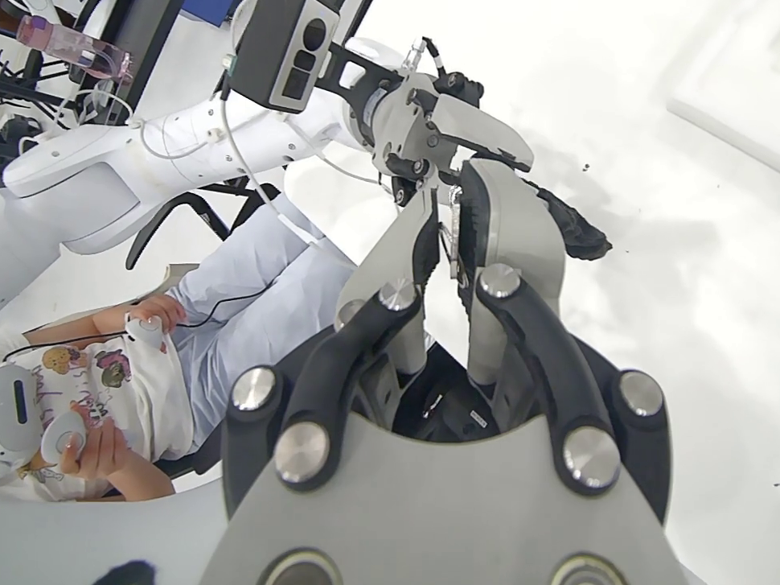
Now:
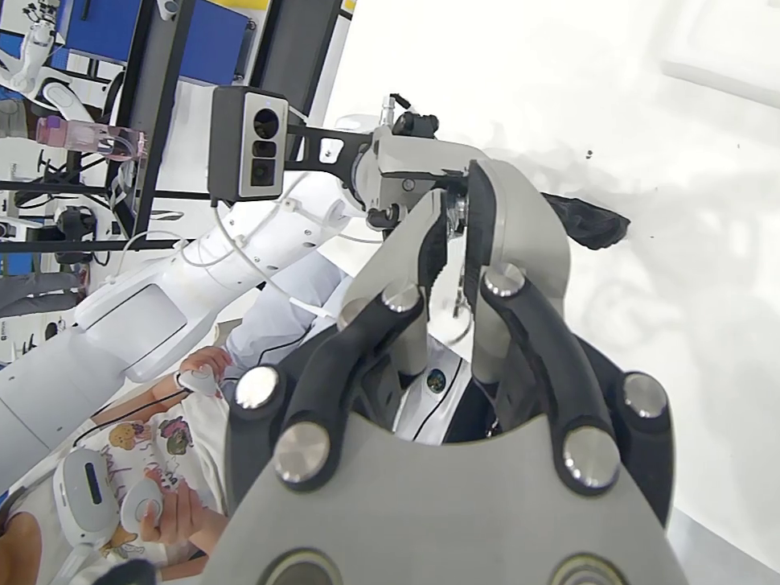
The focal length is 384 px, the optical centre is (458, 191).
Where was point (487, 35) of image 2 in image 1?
[512, 36]
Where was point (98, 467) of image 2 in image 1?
[27, 386]
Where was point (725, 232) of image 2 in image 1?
[694, 260]
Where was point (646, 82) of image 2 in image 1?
[651, 114]
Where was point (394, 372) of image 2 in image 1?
on the gripper
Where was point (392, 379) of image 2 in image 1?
on the gripper
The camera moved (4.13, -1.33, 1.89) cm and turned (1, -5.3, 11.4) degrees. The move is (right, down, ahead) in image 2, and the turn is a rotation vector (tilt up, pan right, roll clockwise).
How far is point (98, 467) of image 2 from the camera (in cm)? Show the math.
Match in image 1: (27, 386)
Lens distortion: too large to triangulate
Estimated depth ≈ 58.5 cm
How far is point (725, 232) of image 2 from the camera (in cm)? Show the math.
Match in image 1: (694, 260)
Lens distortion: too large to triangulate
Estimated depth ≈ 34.3 cm
